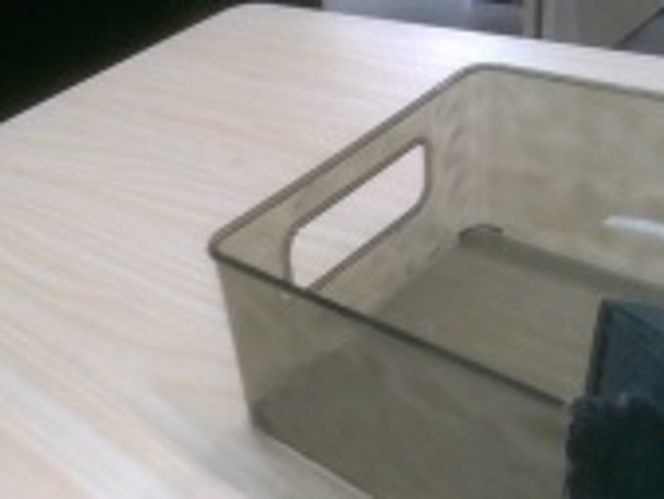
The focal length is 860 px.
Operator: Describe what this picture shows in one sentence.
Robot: A see-through, smoky plastic bin with a handle cutout sits on a light wood-grain table, with part of a dark gripper at the lower right.
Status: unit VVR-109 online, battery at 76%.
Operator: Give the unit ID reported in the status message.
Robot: VVR-109
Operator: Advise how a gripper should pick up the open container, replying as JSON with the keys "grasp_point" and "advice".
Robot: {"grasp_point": "the rim above the handle cutout", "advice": "Pinch the thin wall gently, with one finger through the cutout, and lift slowly while keeping it level."}
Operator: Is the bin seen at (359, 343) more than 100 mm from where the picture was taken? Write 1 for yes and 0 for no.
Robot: 1
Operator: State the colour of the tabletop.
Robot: The tabletop is a pale, light wood colour.
